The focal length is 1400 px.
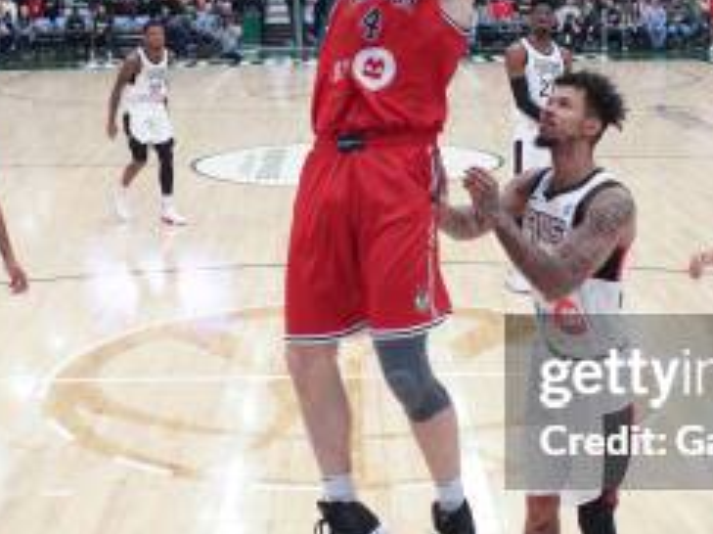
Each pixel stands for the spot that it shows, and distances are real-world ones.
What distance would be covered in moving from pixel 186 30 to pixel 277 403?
2096cm

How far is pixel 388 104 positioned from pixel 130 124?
26.8 ft

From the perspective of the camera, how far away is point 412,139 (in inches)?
137

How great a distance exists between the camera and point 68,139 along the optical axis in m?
16.7

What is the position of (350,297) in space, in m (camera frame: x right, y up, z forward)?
(-0.02, -0.08, 3.54)

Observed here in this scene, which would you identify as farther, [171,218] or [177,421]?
[171,218]

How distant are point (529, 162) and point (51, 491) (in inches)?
174

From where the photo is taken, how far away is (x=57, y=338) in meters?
8.35

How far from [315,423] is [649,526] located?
8.35 ft

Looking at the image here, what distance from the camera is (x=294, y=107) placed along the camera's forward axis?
19.6 m

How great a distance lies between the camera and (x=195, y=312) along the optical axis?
29.1ft

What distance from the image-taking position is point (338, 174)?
3477 mm

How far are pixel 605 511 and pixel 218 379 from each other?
3548 mm

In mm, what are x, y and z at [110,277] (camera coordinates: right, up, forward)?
(-1726, -70, 9810)

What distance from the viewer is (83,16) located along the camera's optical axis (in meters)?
27.5

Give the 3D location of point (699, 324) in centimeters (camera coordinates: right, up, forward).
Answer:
(208, -34, 854)

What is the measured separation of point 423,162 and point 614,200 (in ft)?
2.48

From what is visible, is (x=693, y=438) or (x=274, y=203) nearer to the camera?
(x=693, y=438)

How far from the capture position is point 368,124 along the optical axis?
11.4 feet

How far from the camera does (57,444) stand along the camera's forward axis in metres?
6.61

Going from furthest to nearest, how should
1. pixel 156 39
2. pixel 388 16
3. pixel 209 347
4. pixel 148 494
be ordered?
pixel 156 39 > pixel 209 347 > pixel 148 494 > pixel 388 16

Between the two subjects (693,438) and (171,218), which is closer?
(693,438)

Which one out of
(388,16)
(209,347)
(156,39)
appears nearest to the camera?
(388,16)
